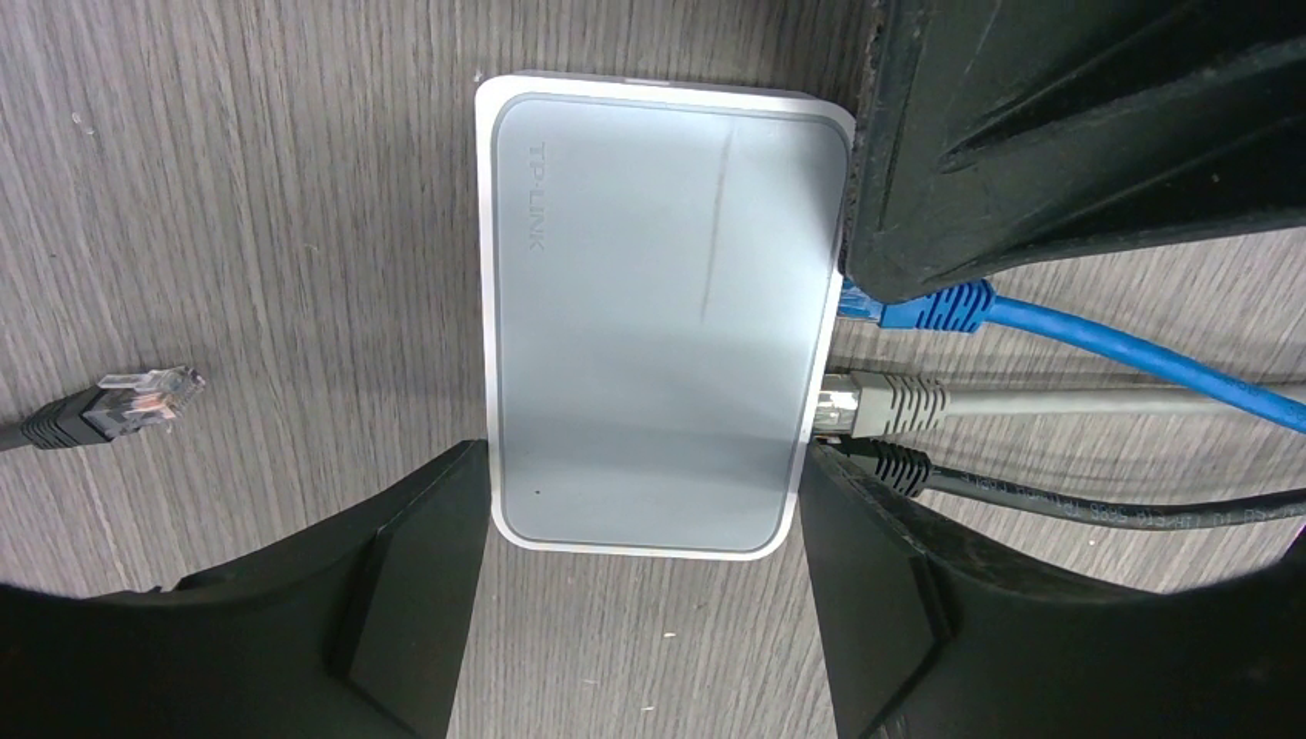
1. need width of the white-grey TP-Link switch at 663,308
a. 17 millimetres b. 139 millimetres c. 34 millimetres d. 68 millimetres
d.
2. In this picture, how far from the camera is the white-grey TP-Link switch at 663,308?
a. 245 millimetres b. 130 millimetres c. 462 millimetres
b.
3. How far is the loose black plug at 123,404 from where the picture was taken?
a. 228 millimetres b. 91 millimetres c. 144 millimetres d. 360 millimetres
c.
